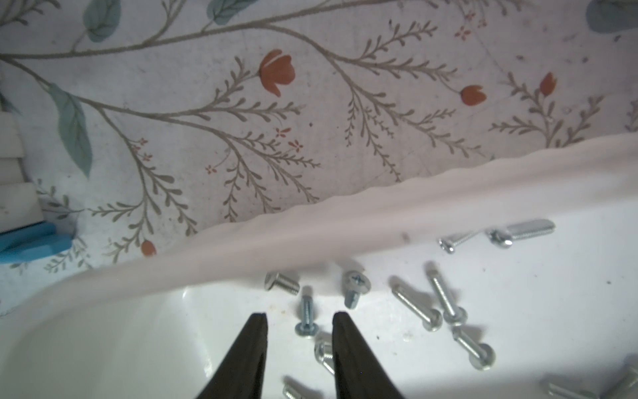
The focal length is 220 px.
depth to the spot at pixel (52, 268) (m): 0.12
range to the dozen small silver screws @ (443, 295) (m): 0.10
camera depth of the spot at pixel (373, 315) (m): 0.11
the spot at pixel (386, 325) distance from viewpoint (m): 0.11
